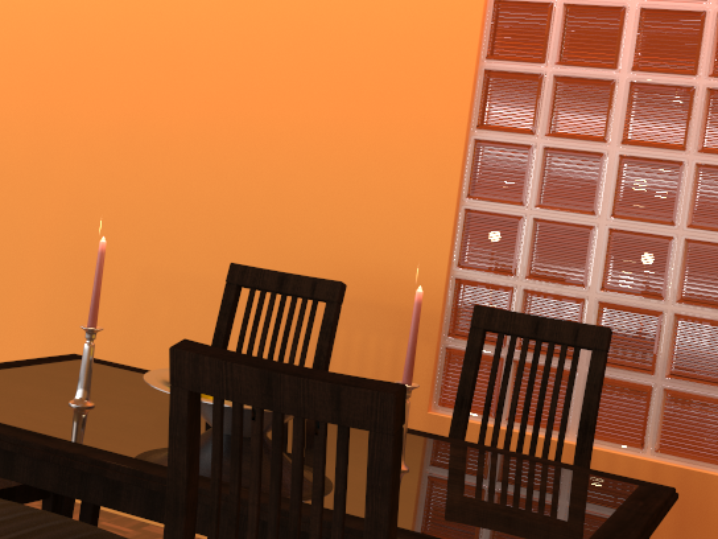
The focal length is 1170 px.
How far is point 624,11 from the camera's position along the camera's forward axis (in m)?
2.79

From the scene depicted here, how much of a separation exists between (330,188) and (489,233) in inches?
17.4

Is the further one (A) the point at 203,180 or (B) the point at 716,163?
(A) the point at 203,180

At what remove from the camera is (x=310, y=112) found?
3.10m

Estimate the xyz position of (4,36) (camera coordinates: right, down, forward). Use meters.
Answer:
(-1.08, -0.71, 3.49)

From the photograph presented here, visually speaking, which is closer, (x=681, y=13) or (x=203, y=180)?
(x=681, y=13)

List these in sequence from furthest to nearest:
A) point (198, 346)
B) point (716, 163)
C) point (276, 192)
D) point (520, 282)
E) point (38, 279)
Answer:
point (38, 279)
point (276, 192)
point (520, 282)
point (716, 163)
point (198, 346)

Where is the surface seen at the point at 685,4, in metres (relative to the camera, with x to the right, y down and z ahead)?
(0.77, -0.62, 2.75)

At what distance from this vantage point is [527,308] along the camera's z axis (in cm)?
290

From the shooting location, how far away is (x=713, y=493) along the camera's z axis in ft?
8.92

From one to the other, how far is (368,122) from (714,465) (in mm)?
1181

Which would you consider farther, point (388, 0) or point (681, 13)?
point (388, 0)

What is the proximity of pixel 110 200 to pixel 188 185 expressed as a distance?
262mm

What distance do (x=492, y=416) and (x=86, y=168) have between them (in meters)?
1.38

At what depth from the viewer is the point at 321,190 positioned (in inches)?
121

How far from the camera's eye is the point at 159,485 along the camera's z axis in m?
1.60

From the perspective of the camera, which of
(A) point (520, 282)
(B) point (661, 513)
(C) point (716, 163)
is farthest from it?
(A) point (520, 282)

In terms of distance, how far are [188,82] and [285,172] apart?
40 centimetres

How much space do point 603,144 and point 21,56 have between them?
176 centimetres

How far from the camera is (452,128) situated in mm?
2947

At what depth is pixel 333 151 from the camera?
10.1 ft

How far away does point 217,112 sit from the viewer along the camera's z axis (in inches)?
126

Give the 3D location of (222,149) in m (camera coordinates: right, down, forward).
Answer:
(-0.38, -0.33, 3.20)
